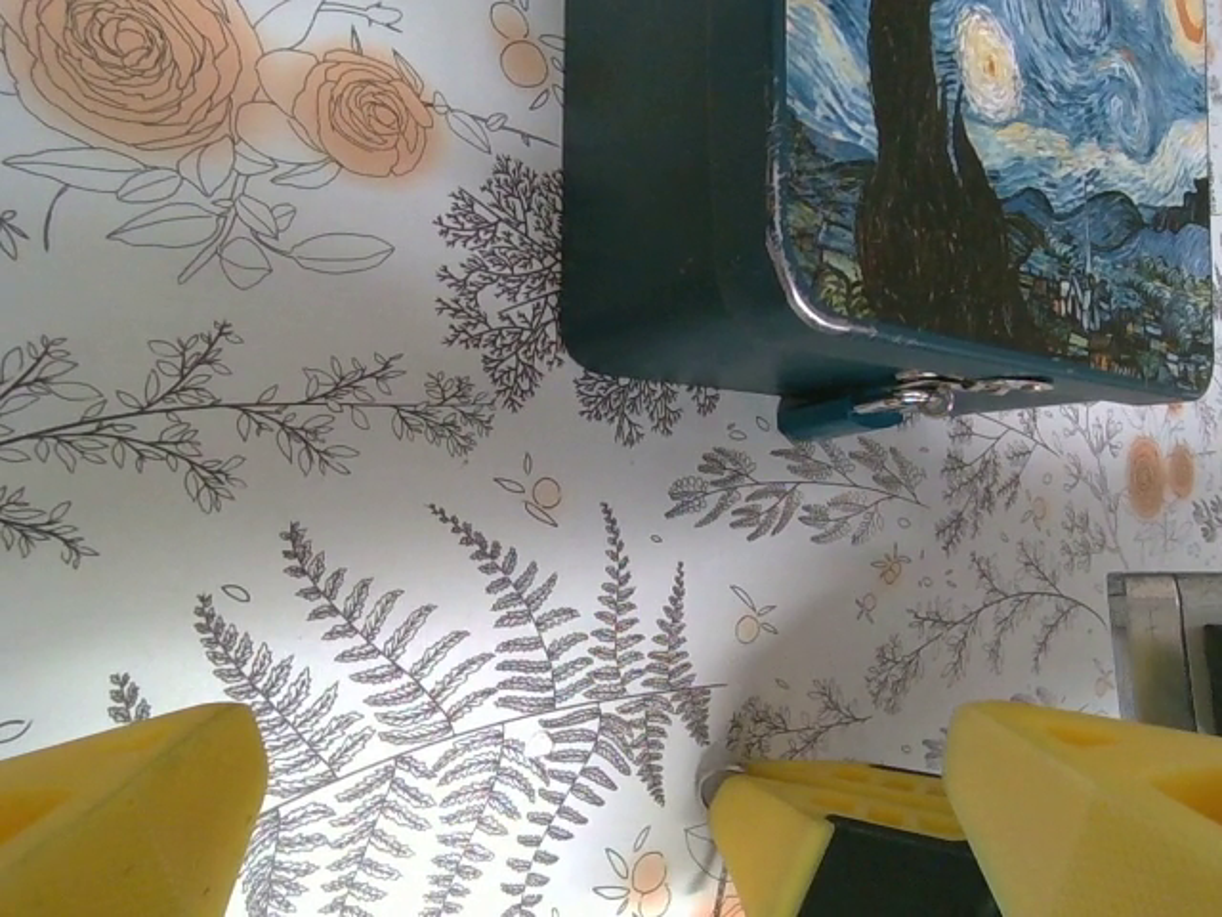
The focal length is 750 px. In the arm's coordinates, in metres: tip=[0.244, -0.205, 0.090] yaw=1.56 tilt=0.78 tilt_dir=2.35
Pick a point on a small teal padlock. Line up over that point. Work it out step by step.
Small teal padlock: at (841, 411)
Spot straight below the gripper: (422, 647)
Error right in the image ≈ 0.103 m
Error up in the image ≈ 0.053 m
Image right, in the arm's axes = (cos(yaw), sin(yaw)) = (cos(1.56), sin(1.56)) = (0.011, 1.000)
Image up, in the arm's axes = (-sin(yaw), cos(yaw)) = (-1.000, 0.011)
Move = error right × image right + error up × image up = 0.103 × (0.011, 1.000) + 0.053 × (-1.000, 0.011) = (-0.052, 0.104) m
New position = tip + move = (0.244, -0.205) + (-0.052, 0.104) = (0.192, -0.101) m
Distance to move = √((-0.052)² + 0.104²) = 0.116 m
Lined up before the move (within 0.02 m)? 0.116 ≥ 0.02, so no
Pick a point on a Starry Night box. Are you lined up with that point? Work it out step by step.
Starry Night box: at (669, 191)
Spot straight below the gripper: (422, 647)
Error right in the image ≈ 0.030 m
Error up in the image ≈ 0.087 m
Image right, in the arm's axes = (cos(yaw), sin(yaw)) = (cos(1.56), sin(1.56)) = (0.011, 1.000)
Image up, in the arm's axes = (-sin(yaw), cos(yaw)) = (-1.000, 0.011)
Move = error right × image right + error up × image up = 0.030 × (0.011, 1.000) + 0.087 × (-1.000, 0.011) = (-0.087, 0.031) m
New position = tip + move = (0.244, -0.205) + (-0.087, 0.031) = (0.157, -0.174) m
Distance to move = √((-0.087)² + 0.031²) = 0.092 m
Lined up (within 0.02 m)? 0.092 ≥ 0.02, so no
